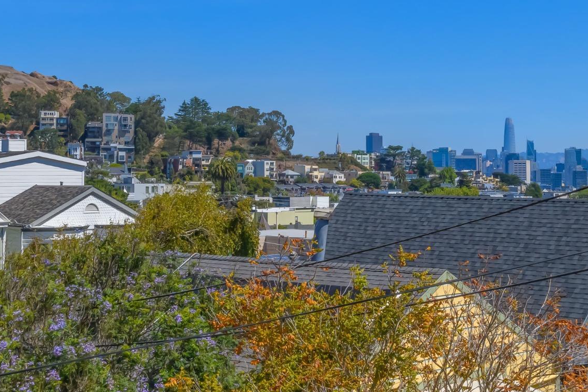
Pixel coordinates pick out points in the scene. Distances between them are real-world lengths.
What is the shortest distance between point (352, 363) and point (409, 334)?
0.90 metres

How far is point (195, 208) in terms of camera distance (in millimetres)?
36519

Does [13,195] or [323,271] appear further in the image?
[13,195]

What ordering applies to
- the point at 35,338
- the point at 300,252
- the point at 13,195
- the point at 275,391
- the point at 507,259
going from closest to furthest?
the point at 275,391, the point at 35,338, the point at 300,252, the point at 507,259, the point at 13,195

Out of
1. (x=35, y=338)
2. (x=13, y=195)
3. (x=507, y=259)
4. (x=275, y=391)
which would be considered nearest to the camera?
(x=275, y=391)

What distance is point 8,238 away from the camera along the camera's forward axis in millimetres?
36416

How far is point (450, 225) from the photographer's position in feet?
75.7

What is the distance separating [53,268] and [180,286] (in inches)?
87.8

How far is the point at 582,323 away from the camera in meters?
18.2

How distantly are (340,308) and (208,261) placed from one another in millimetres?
8631

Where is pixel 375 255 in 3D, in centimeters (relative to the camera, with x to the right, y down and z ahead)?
(228, 167, 2305)

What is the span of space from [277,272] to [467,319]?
12.2 ft

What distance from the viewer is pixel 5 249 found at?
29840 millimetres

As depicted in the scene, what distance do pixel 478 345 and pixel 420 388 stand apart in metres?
3.59

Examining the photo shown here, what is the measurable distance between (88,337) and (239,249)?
83.1ft

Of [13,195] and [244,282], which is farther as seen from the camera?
[13,195]

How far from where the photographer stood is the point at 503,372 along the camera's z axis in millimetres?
9497

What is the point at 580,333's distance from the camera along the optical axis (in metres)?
10.7

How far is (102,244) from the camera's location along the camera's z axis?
1488 cm

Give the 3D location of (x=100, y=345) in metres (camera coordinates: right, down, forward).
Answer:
(-3.09, 2.39, 13.18)

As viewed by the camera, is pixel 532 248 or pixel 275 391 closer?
pixel 275 391

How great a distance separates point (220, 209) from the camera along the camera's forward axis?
40241mm

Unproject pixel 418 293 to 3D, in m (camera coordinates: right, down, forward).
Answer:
(1.98, 1.54, 13.06)
